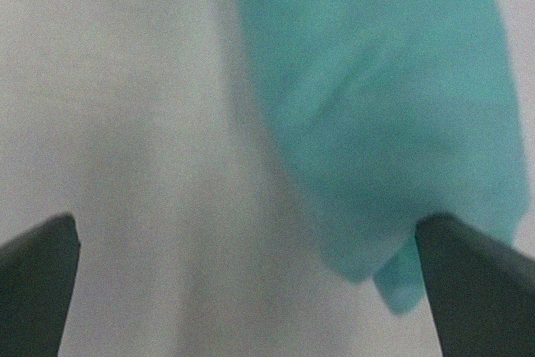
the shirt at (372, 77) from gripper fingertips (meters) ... 0.054
